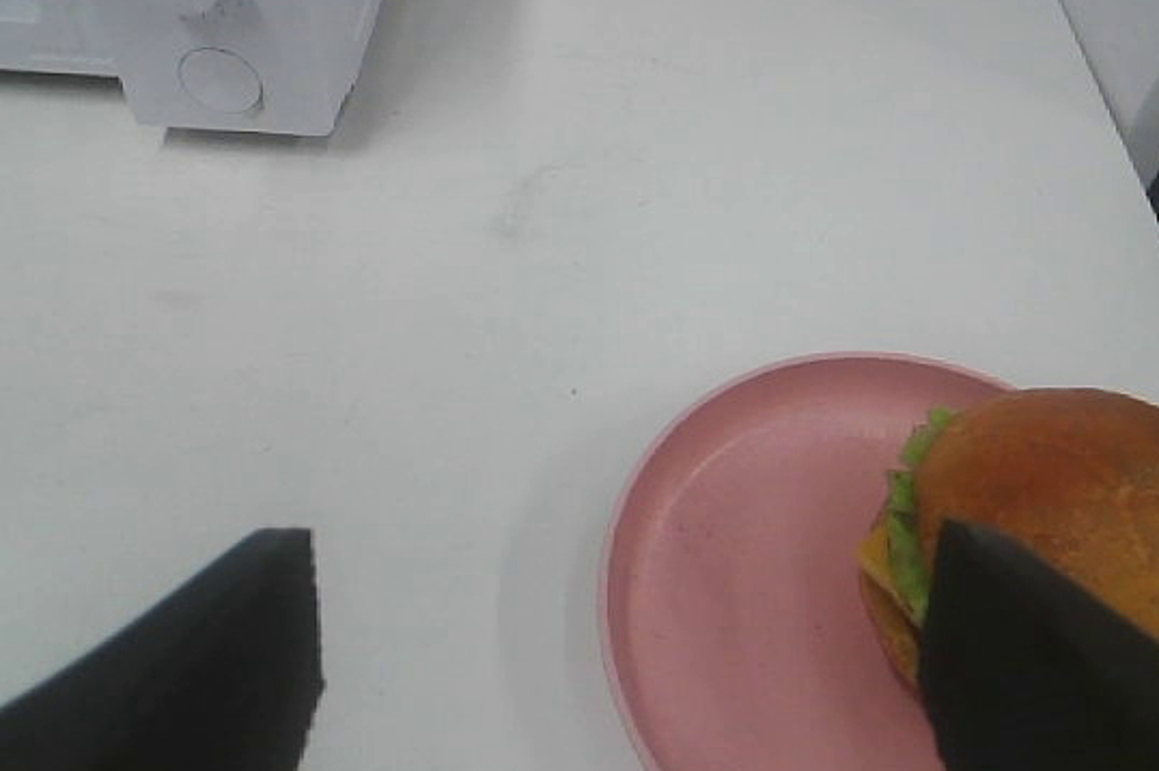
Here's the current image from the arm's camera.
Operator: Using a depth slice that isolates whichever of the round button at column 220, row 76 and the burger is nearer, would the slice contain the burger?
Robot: Yes.
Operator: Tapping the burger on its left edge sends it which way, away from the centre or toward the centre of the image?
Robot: Away from the centre.
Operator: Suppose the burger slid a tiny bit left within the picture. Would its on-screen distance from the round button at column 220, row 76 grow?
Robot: No.
